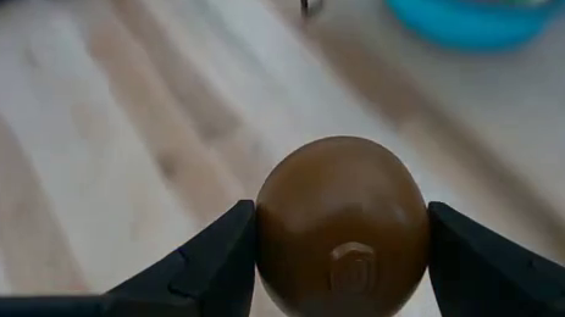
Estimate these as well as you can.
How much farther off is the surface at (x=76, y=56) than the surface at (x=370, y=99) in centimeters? 5.2
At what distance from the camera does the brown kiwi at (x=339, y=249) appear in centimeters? 8.8
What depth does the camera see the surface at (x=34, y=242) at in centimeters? 32.0
